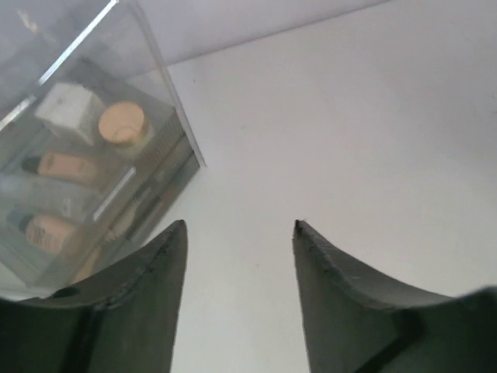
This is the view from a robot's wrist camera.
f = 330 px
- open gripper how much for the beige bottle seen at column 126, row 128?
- 6.4 cm.
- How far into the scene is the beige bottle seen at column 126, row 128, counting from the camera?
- 38.8 cm.
